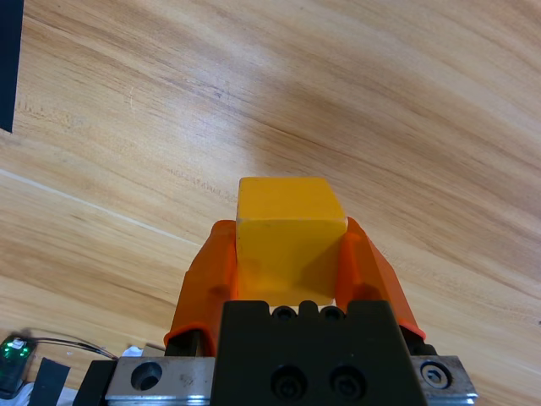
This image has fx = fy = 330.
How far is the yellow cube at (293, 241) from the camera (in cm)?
12.2
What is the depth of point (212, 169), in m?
0.205
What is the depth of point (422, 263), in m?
0.235
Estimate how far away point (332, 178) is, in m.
0.207
